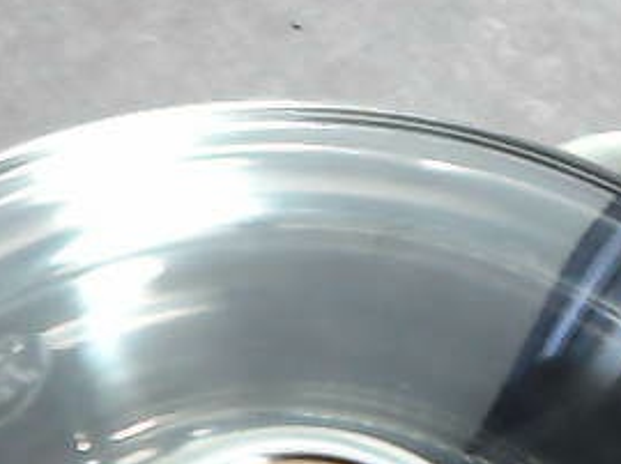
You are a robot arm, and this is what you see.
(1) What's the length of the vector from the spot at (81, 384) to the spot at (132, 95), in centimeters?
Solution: 23.6 centimeters
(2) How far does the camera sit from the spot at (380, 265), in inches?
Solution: 7.5 inches
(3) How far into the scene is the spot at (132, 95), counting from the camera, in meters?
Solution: 0.405 meters
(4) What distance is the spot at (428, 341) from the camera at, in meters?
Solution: 0.192 meters
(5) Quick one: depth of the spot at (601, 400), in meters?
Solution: 0.189 meters
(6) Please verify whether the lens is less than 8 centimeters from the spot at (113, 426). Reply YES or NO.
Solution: NO
